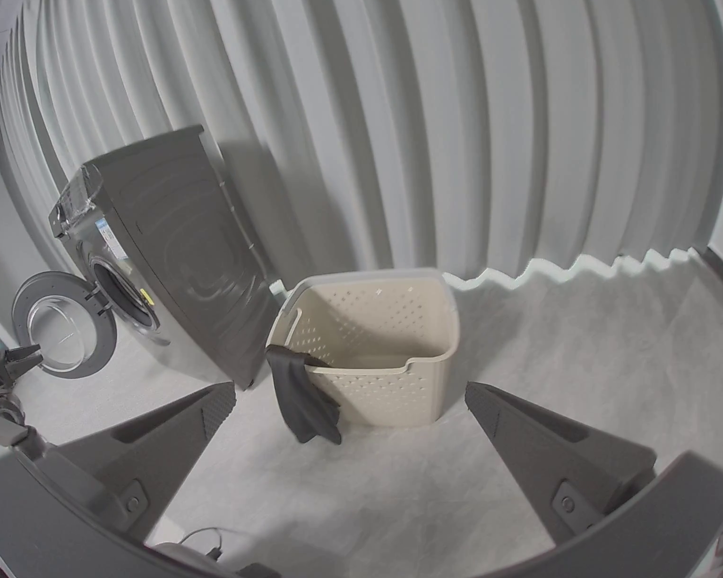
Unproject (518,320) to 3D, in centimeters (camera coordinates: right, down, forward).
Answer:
(54.8, 12.0, 78.8)

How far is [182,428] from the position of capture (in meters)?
0.063

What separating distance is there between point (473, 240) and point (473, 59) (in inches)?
23.38

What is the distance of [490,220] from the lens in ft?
2.716

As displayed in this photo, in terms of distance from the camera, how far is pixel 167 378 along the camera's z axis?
0.900 metres

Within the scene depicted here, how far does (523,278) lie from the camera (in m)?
0.925

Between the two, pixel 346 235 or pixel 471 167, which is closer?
pixel 471 167

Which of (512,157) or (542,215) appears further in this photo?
(542,215)

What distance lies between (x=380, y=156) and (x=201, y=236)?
615 mm

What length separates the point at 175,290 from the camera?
541 millimetres

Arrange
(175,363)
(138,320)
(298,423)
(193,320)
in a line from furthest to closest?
(175,363)
(138,320)
(193,320)
(298,423)

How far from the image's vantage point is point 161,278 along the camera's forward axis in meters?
0.499

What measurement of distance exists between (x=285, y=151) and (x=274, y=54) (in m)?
0.338

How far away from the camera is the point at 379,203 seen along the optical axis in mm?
860

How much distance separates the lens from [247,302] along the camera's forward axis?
32.33 inches

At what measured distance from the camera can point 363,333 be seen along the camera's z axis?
0.747m

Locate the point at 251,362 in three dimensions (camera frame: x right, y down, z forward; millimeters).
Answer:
(-392, 274, 826)

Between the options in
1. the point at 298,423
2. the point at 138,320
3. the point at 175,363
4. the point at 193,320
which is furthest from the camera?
the point at 175,363

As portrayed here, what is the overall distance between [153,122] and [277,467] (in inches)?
54.51

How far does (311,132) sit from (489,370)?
973 millimetres

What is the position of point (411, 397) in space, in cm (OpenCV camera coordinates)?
(10.7, 23.0, 50.0)

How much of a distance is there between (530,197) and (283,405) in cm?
93.0

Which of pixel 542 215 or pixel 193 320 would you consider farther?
pixel 542 215
